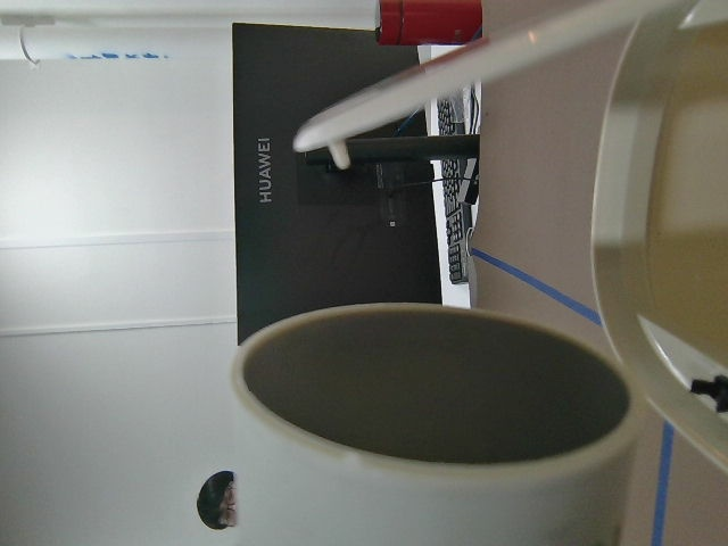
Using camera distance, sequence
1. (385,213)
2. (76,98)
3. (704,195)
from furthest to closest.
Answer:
(76,98)
(385,213)
(704,195)

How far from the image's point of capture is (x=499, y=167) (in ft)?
2.118

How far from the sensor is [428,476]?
2.73 inches

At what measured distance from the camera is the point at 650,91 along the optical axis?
0.170 meters

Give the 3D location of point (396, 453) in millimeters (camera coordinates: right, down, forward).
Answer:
(8, 47, 137)

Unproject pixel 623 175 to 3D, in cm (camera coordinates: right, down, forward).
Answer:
(8.8, -3.3, 17.9)

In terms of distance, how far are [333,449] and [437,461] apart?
2.77 inches

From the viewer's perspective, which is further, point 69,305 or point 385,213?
point 69,305

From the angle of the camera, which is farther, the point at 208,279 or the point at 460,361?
the point at 208,279

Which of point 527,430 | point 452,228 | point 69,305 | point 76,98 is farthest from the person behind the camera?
point 69,305

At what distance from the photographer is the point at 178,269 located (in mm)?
2598

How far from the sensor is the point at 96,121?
7.939ft

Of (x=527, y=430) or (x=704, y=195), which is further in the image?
(x=704, y=195)

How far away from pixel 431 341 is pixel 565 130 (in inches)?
15.71

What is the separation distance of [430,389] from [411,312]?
0.022m

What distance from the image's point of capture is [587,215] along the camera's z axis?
0.451 m

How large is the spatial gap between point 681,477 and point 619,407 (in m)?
0.284

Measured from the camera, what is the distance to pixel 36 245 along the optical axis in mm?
2483

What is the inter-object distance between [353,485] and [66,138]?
109.91 inches

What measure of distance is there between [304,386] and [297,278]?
2.213ft

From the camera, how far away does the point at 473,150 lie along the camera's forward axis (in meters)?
0.769

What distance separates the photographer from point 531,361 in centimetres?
14.0

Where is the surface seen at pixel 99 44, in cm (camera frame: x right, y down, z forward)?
(-102.5, -87.4, 202.3)
